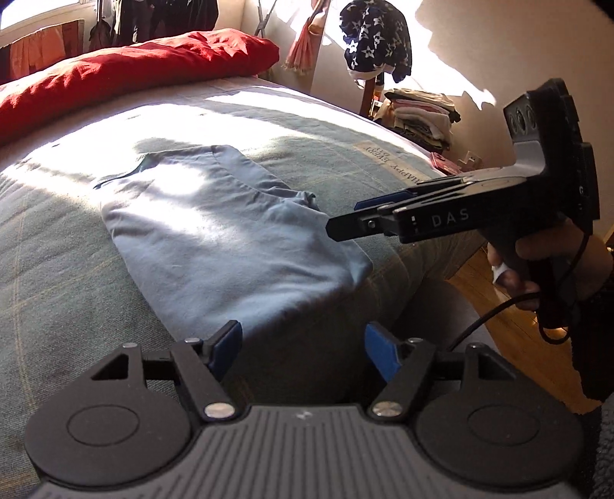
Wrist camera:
**Estimate how far from the lens the spot at pixel (248, 213) is.**
10.7 inches.

**does the camera sit more than 3 inches from the spot at pixel (545, 198)
(yes/no)**
Yes.

**Which object lies further away from the lens, the spot at pixel (205, 99) or the spot at pixel (162, 157)?**
The spot at pixel (205, 99).

**How far are the spot at pixel (431, 295) and the spot at pixel (162, 157) from each other?**
15.6 inches.

**Is the spot at pixel (372, 128) more remote from the camera than the spot at pixel (431, 295)? (yes/no)**
Yes.

**Where along the depth axis is the spot at pixel (536, 252), counting from the camera?**
5.3 inches.

